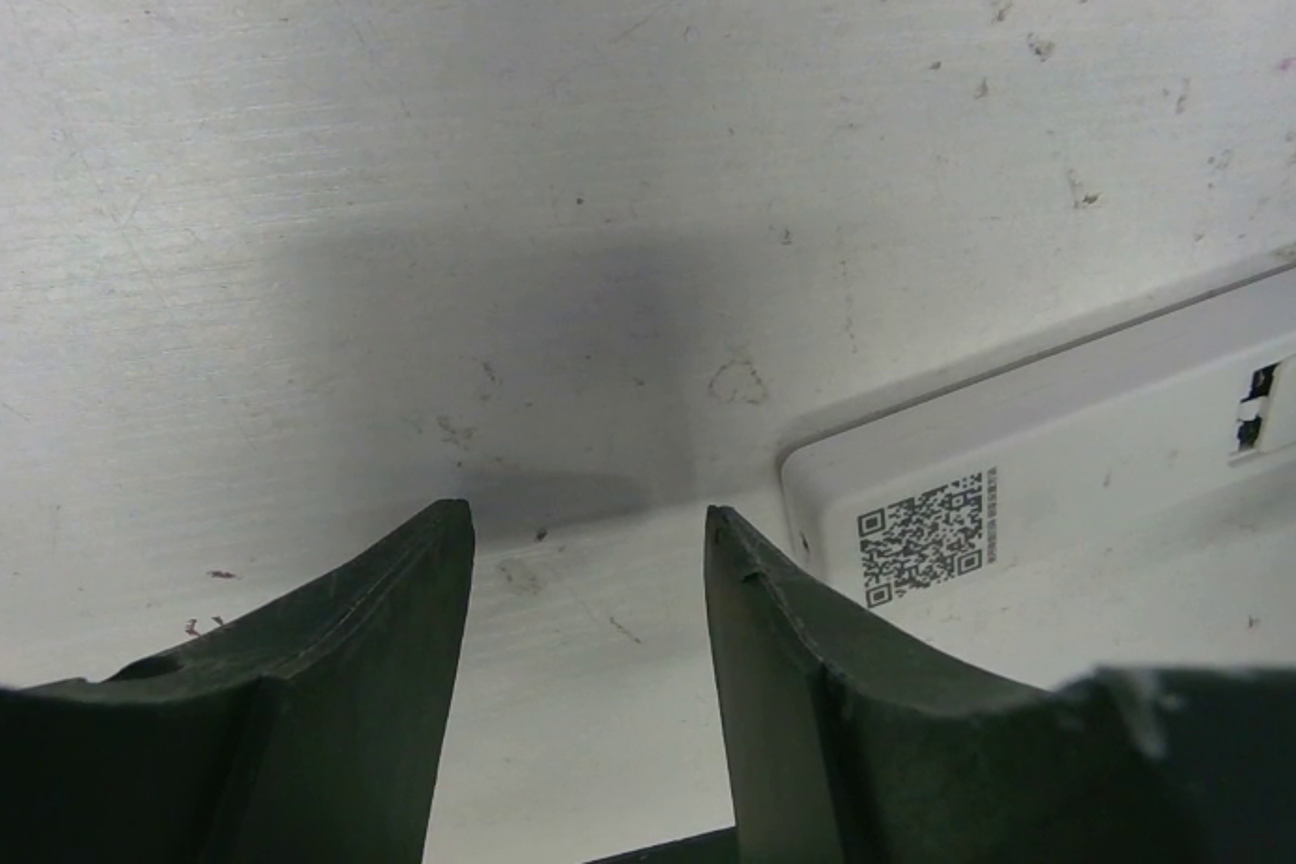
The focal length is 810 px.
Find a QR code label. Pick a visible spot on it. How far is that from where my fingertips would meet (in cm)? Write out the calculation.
Where the fingertips would meet: pixel (586, 517), depth ~ 14.9 cm
QR code label: pixel (930, 537), depth ~ 15.5 cm
Ahead = object depth - fingertip depth = 15.5 - 14.9 = 0.6 cm
Right of the fingertips ~ 6.6 cm
Down from the fingertips ~ 0.5 cm
Straight-line distance = sqrt(ahead**2 + right**2 + down**2) = sqrt(0.6**2 + 6.6**2 + 0.5**2) = 6.6 cm
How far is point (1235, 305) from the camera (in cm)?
16.1
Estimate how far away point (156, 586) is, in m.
0.149
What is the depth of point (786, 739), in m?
0.077
